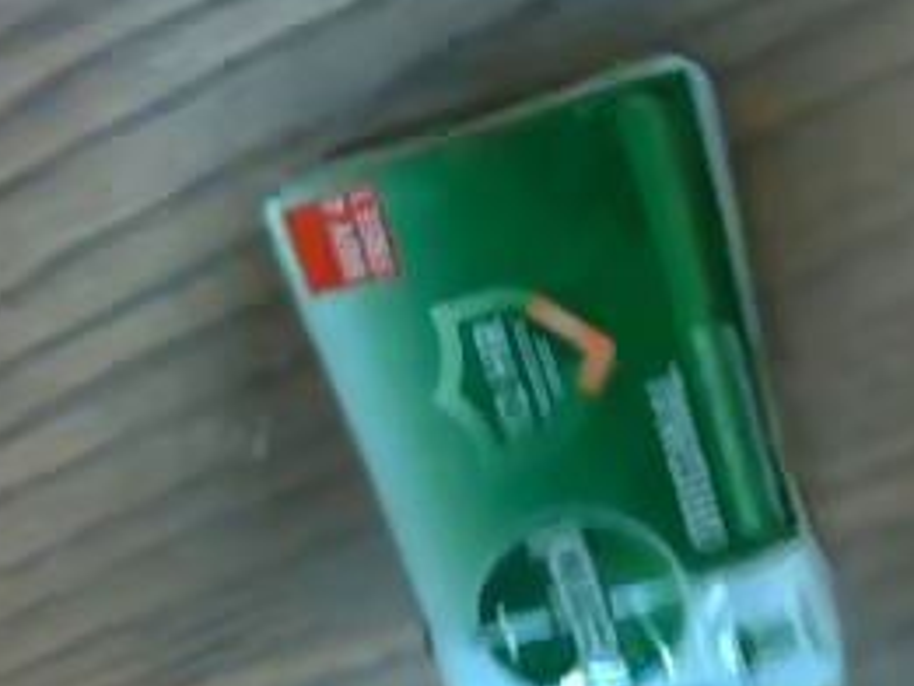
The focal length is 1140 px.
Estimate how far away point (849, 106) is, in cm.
15.8
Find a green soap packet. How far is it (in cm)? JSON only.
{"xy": [509, 250], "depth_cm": 13.9}
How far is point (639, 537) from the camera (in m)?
0.149
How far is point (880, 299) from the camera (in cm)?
16.7
